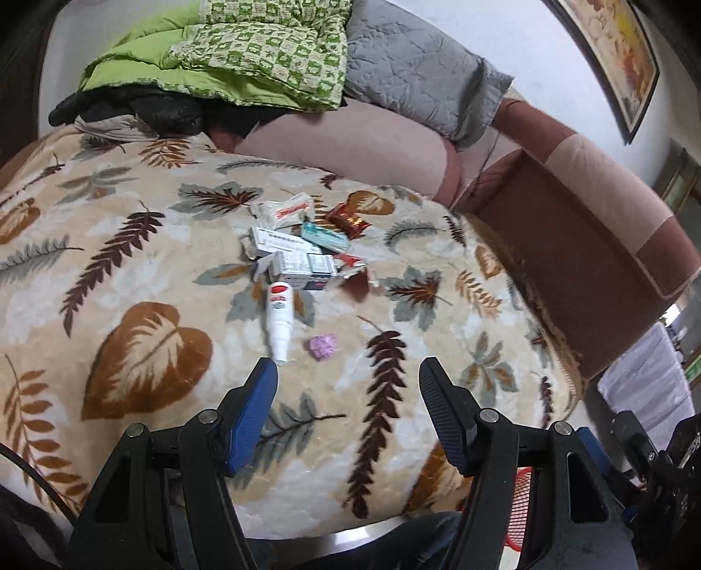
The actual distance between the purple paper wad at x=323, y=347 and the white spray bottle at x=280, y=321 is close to five centimetres.
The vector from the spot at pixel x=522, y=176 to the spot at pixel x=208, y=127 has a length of one hundred one centimetres.
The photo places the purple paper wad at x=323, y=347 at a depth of twenty-eight centimetres.
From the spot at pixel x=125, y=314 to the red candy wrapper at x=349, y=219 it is thirty-eight centimetres.
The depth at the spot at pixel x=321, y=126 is fifty-nine centimetres.
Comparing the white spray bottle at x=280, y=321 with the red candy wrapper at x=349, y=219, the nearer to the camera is the white spray bottle.
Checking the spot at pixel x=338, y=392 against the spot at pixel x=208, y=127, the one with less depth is the spot at pixel x=338, y=392.
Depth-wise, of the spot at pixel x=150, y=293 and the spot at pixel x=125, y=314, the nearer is the spot at pixel x=125, y=314.
